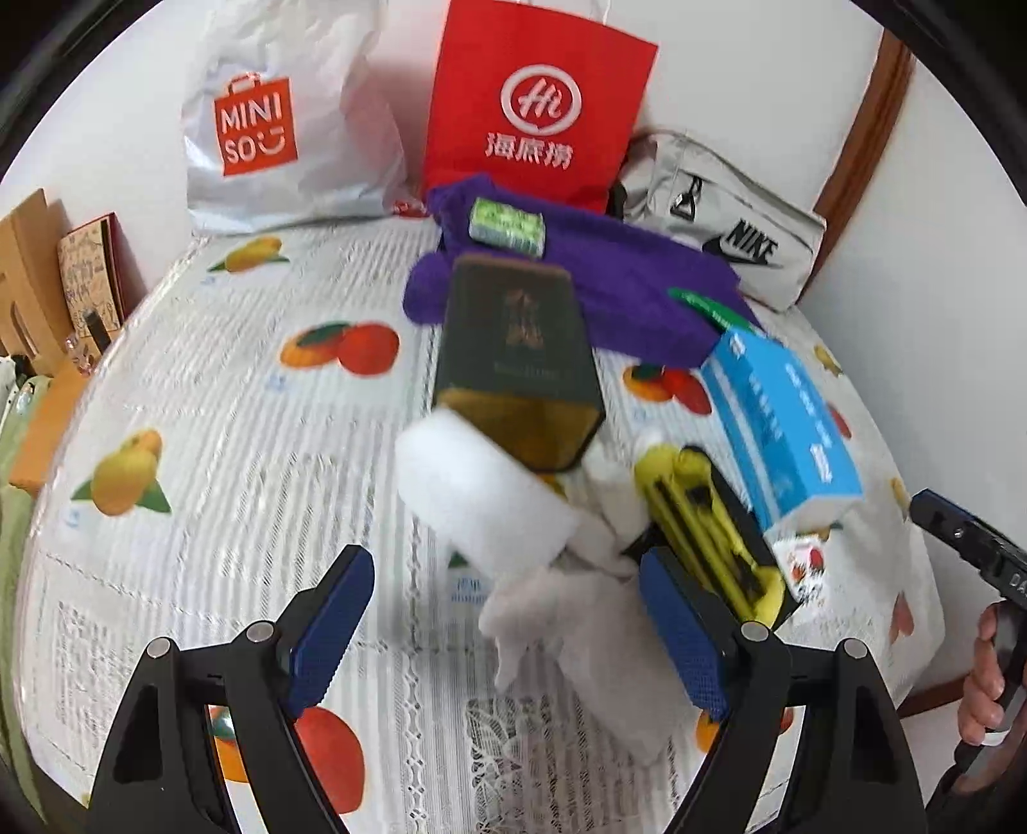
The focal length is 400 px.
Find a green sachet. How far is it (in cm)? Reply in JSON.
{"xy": [713, 312], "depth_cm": 35.4}
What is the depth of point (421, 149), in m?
0.358
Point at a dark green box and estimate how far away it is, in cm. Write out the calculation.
Location: (520, 360)
Edges: (438, 355), (597, 376)
Span in the image = √((597 − 438)² + (376 − 355)²) = 160 px
Physical span ≈ 7.6 cm
Distance from the camera = focal length × physical span / span in the image = 400 × 7.6 / 160 = 19.0 cm
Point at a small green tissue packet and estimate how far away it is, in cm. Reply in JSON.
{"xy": [508, 228], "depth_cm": 32.6}
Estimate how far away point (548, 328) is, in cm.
19.6
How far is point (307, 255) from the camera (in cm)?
30.0
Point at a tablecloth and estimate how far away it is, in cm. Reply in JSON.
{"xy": [225, 417], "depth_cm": 19.5}
